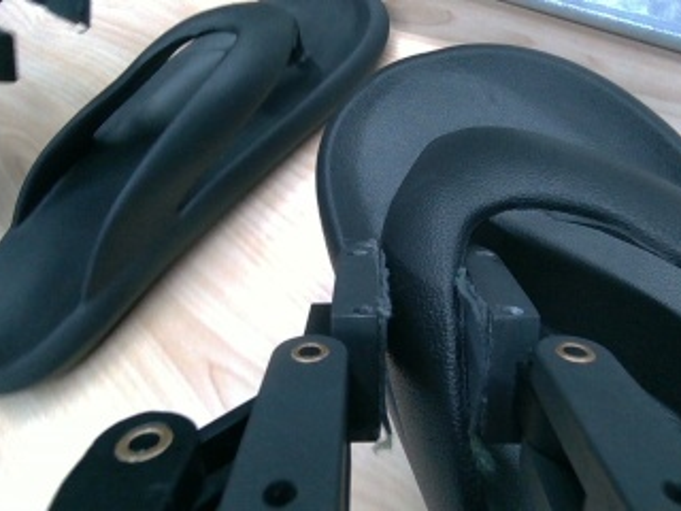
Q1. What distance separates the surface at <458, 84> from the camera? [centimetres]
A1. 16.9 cm

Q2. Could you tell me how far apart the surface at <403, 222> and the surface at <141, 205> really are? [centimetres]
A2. 14.2 cm

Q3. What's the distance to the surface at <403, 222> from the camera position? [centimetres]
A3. 11.1 cm

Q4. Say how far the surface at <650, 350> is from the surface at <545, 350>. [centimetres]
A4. 5.7 cm

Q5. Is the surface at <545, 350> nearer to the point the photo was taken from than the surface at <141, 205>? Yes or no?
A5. yes

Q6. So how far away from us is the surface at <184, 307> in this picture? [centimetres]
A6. 23.3 cm

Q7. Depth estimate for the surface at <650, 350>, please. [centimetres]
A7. 10.6 cm

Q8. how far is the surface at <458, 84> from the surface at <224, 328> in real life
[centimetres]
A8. 14.7 cm

